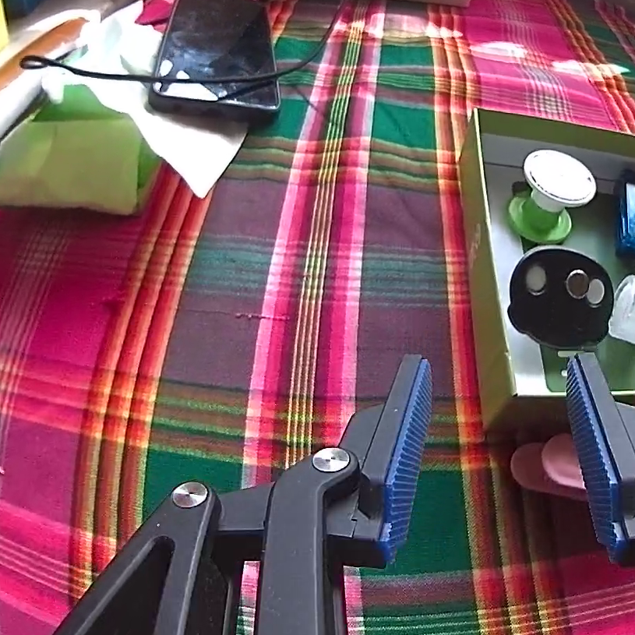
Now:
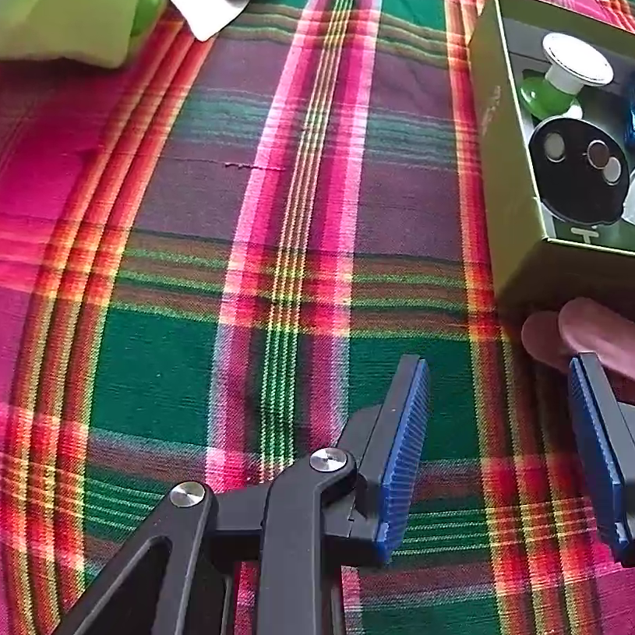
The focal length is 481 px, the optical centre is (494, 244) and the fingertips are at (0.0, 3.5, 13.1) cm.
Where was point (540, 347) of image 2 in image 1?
[527, 475]
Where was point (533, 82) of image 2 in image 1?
[521, 198]
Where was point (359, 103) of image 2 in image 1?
[354, 242]
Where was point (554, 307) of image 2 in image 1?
[540, 439]
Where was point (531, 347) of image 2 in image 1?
[519, 475]
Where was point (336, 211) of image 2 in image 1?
[338, 357]
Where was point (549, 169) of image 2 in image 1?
[531, 302]
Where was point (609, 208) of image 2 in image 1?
[594, 329]
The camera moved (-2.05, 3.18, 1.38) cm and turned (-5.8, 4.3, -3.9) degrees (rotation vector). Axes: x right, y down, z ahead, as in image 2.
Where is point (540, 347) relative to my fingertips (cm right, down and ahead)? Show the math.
Same point in image 1: (527, 475)
Lens distortion: too large to triangulate
Depth ≈ 14.4 cm
Right of the camera = (x - centre x) × depth / focal length = (540 - 494) × 14.4 / 481 = 1.4 cm
Down from the camera = (y - centre y) × depth / focal length = (347 - 244) × 14.4 / 481 = 3.1 cm
Offset = (right, down, depth) - fingertips = (1.4, 3.1, 14.4) - (0.0, 3.5, 13.1) = (1.4, -0.4, 1.3) cm
Would the fingertips close on that exact spot? maybe
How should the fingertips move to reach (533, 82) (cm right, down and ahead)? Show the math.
Same point in image 1: (521, 198)
Lens distortion: too large to triangulate
Depth ≈ 21.9 cm
Right of the camera ≈ 1.8 cm
Down from the camera ≈ -7.6 cm
Offset = (right, down, depth) - fingertips = (1.8, -7.6, 21.9) - (0.0, 3.5, 13.1) = (1.8, -11.1, 8.8) cm
Would the fingertips close on that exact spot? no
